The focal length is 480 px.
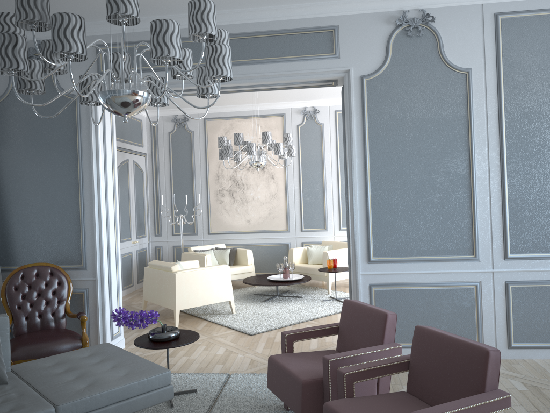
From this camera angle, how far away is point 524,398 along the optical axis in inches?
113

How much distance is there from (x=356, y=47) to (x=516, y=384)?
2.61m

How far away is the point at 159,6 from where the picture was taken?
3585 mm

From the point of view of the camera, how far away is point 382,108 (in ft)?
12.0

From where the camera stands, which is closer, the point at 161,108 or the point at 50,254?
the point at 50,254

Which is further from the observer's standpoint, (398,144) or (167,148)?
(167,148)

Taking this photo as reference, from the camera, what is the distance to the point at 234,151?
6.37 metres

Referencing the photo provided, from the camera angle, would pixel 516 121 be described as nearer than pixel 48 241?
Yes

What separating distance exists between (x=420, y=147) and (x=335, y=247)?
11.0 ft

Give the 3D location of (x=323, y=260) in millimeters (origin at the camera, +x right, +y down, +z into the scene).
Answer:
(629, 815, 6228)

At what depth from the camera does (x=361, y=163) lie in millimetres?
3671

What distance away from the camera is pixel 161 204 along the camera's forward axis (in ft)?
23.3

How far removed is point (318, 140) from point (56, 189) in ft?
14.0

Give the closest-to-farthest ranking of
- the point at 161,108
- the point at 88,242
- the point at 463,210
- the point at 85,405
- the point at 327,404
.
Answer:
the point at 327,404 < the point at 85,405 < the point at 463,210 < the point at 88,242 < the point at 161,108

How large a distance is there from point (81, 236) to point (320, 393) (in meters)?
2.47

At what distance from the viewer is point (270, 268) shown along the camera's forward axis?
7.42 meters

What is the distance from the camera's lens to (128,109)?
81.5 inches

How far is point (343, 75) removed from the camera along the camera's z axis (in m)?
3.70

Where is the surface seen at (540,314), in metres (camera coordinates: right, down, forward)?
(1.97, 0.86, 3.52)

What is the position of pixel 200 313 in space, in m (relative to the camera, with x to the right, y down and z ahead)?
(-0.83, 1.29, 5.33)

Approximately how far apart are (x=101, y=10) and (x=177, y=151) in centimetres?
403

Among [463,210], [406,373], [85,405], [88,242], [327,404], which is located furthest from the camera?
[88,242]

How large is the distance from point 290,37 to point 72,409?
9.54 feet
